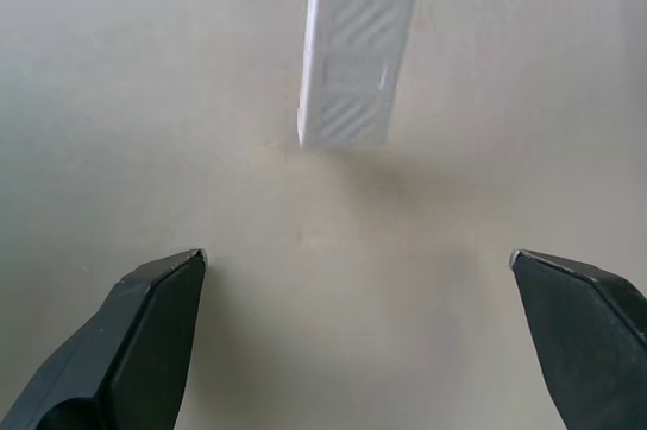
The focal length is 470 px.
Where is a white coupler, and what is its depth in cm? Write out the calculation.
Position in the image: (355, 56)
Opposite edges: (303, 47), (402, 56)
Size in pixels = sqrt((402 - 303)^2 + (56 - 47)^2) = 99 px
Actual size: about 1.9 cm
Depth = focal length * actual size / size in pixels = 470 * 1.9 / 99 = 9.0 cm
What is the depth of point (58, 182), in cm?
9.6
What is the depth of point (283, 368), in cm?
10.1
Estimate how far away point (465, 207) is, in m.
0.116
